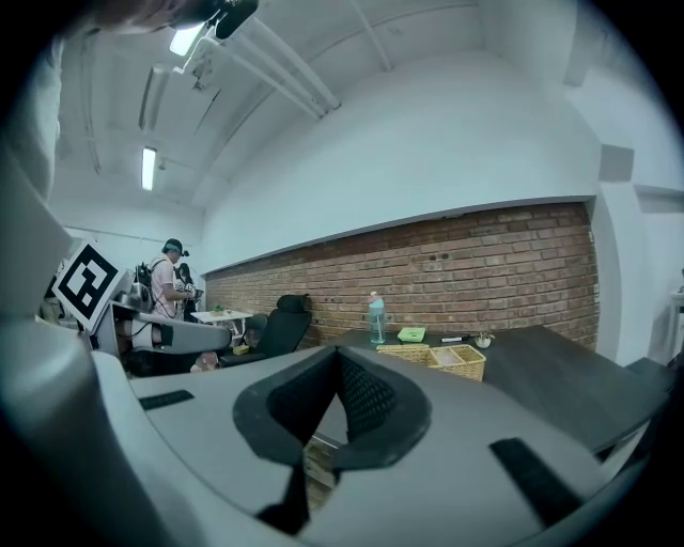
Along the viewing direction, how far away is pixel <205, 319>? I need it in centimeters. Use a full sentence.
In camera coordinates, pixel <205, 319> has a depth of 142 centimetres.
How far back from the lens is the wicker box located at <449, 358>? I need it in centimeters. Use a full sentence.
In camera coordinates, the wicker box located at <449, 358> has a depth of 37 centimetres.
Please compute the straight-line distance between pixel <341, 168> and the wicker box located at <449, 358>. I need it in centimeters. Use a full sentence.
From pixel <341, 168> to the wicker box located at <449, 358> it is 130 centimetres.
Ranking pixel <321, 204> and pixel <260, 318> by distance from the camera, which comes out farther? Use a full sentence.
Between pixel <260, 318> and pixel <321, 204>, the one that lies farther from the camera is pixel <260, 318>.
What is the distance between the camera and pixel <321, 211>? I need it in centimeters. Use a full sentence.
Looking through the camera, pixel <321, 211> is about 118 centimetres away.
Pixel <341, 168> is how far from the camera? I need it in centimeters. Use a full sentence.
Pixel <341, 168> has a depth from the camera of 111 centimetres.
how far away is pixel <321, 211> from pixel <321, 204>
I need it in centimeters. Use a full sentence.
The distance from pixel <321, 204> to pixel <321, 211> is 5 centimetres.
